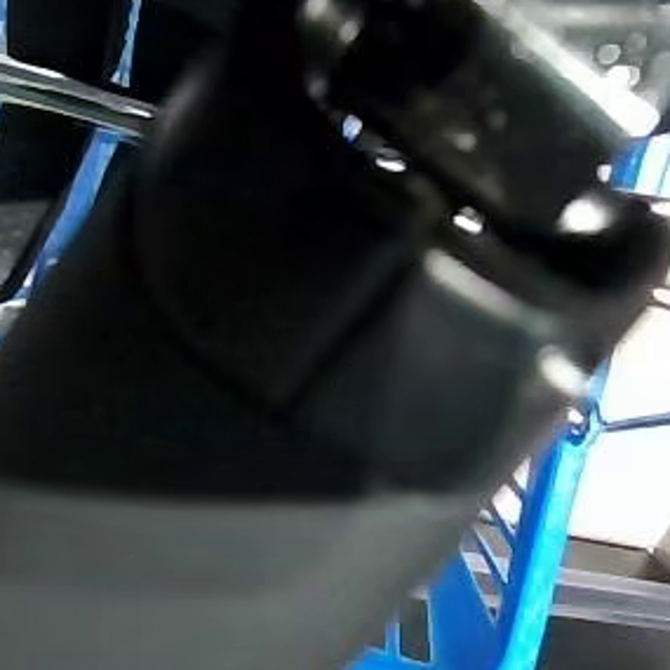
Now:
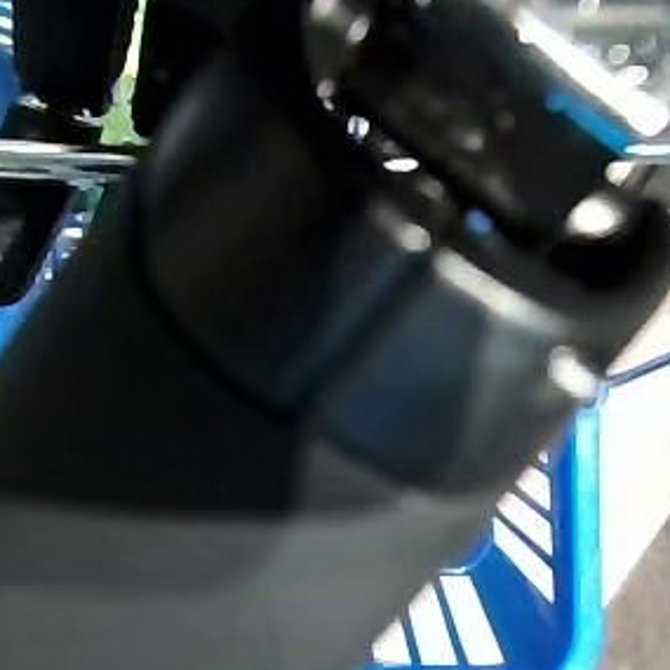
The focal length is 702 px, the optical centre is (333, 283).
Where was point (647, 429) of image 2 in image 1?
out of view
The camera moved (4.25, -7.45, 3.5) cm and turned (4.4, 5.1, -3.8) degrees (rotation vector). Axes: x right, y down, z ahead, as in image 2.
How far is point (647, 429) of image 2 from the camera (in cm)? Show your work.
In image 1: out of view, so can't triangulate
Estimated depth: about 82.0 cm
